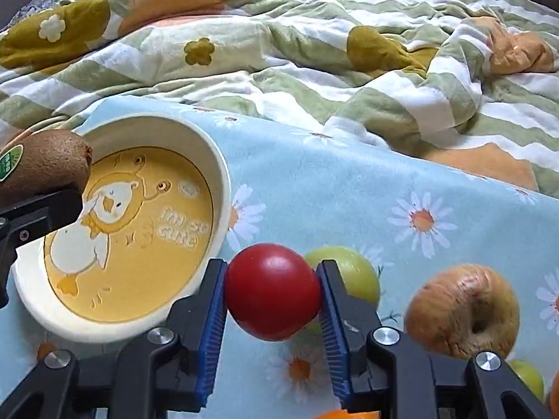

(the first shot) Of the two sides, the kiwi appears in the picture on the left.
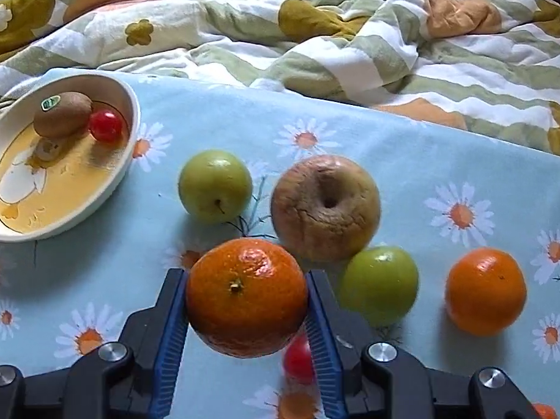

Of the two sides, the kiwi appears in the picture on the left.
